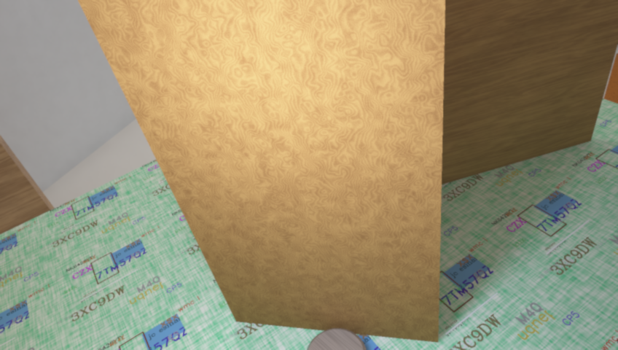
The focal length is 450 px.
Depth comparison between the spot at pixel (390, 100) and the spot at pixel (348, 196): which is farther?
spot at pixel (348, 196)
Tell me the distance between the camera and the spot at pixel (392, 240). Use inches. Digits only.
20.4
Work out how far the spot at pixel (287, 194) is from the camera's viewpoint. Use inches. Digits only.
19.9
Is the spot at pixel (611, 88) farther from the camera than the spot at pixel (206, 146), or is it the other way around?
spot at pixel (611, 88)
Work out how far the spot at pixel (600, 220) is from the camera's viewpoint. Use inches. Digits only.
29.5
